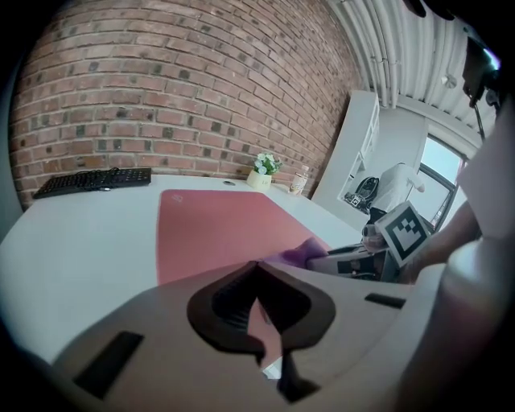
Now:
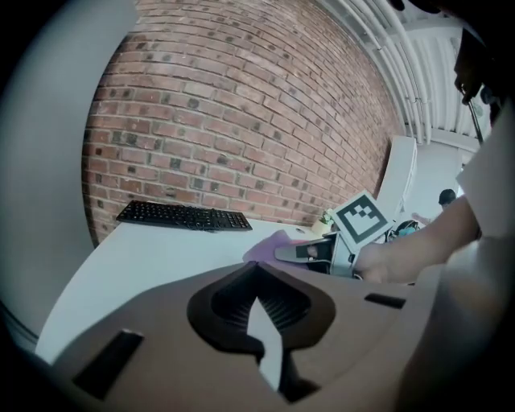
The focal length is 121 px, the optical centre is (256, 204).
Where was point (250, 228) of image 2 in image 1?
[149, 181]
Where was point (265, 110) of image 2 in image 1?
[169, 51]
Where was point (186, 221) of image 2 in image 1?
[82, 184]
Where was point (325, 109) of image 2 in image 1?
[253, 44]
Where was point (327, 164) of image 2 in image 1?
[260, 105]
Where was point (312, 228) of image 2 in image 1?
[247, 181]
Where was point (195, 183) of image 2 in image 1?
[99, 146]
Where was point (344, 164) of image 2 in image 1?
[285, 108]
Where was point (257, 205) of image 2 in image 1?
[171, 158]
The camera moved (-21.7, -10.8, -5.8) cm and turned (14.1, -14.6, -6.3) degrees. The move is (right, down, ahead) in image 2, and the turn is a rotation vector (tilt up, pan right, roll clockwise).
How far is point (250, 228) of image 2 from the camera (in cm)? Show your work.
Match in image 1: (149, 181)
Lens distortion: too large to triangulate
Estimated depth ≈ 43.9 cm
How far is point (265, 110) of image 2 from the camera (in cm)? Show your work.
Match in image 1: (169, 51)
Lens distortion: too large to triangulate
Estimated depth ≈ 43.2 cm
